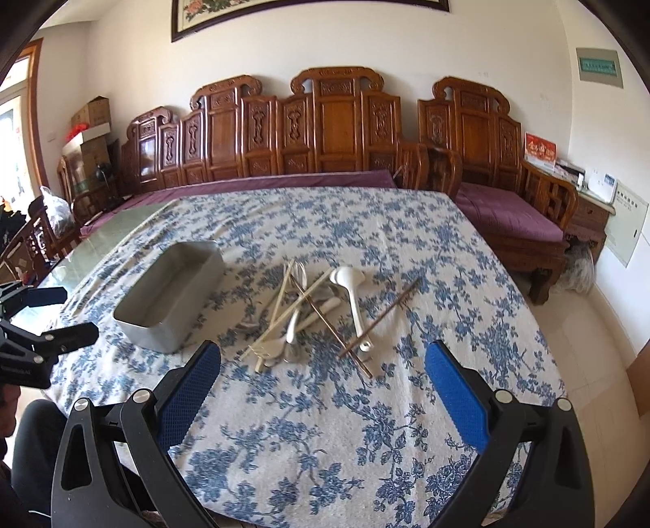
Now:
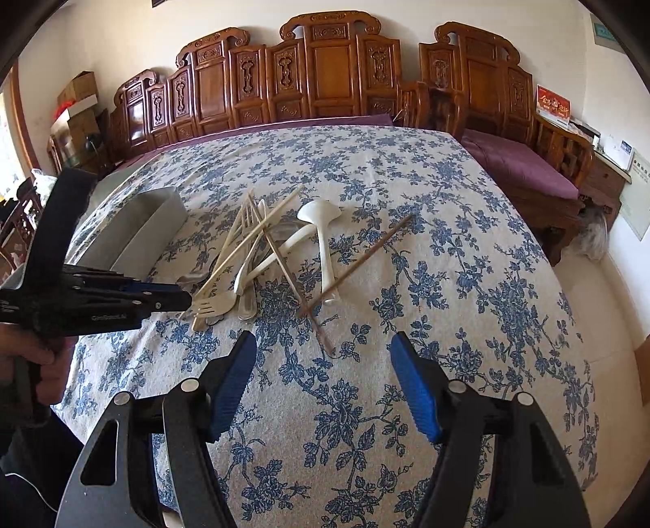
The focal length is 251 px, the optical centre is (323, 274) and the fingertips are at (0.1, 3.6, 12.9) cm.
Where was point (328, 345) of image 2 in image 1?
[367, 378]
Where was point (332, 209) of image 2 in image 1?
[358, 275]
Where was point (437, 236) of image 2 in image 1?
[439, 295]
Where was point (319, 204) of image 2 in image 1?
[348, 270]
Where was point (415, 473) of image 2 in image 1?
[436, 462]
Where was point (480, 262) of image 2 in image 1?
[472, 313]
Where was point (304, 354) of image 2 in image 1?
[350, 386]
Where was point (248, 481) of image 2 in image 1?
[314, 482]
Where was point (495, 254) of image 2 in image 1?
[484, 306]
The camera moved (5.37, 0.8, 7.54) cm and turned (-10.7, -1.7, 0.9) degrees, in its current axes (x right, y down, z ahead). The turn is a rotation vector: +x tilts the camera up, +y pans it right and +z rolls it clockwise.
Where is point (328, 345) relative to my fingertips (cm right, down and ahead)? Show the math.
In image 1: (367, 378)
Lens distortion: too large to triangulate
Depth by eye ≈ 19.8 cm
Right of the camera ≈ 0.4 cm
Down from the camera ≈ 5.8 cm
From the fingertips = (right, down, depth) - fingertips = (0.4, 5.8, 19.8) - (0.1, 3.6, 12.9) = (0.3, 2.2, 6.9) cm
Between the fingers? no
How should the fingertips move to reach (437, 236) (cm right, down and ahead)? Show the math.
In image 1: (439, 295)
Lens distortion: too large to triangulate
Depth by eye ≈ 27.7 cm
Right of the camera ≈ 13.7 cm
Down from the camera ≈ -4.5 cm
From the fingertips = (right, down, depth) - fingertips = (13.7, -4.5, 27.7) - (0.1, 3.6, 12.9) = (13.6, -8.1, 14.8) cm
Between the fingers? no
